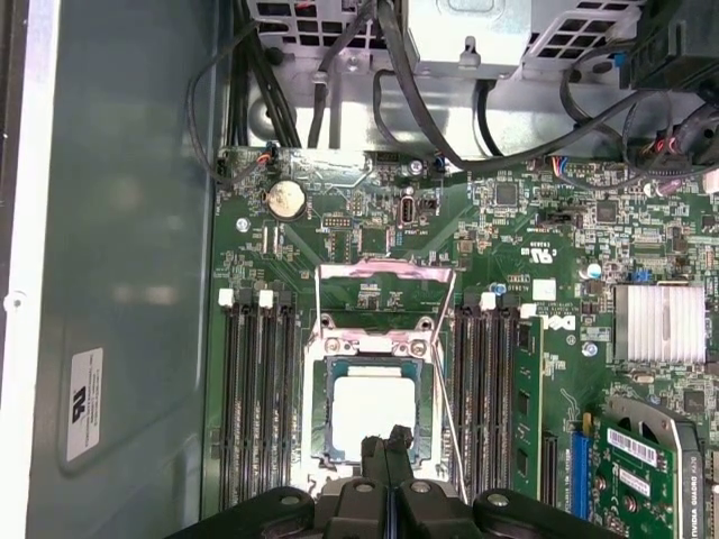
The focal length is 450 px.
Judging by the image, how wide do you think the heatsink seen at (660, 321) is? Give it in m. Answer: Somewhere near 0.048 m.
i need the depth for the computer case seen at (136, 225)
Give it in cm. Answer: Somewhere near 16.2 cm.
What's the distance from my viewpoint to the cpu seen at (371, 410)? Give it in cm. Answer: Maybe 23.6 cm.
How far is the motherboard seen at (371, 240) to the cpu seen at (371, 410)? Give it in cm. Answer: ~9.2 cm
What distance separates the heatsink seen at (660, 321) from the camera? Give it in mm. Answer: Maybe 243 mm.
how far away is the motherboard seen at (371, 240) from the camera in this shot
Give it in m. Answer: Somewhere near 0.249 m.
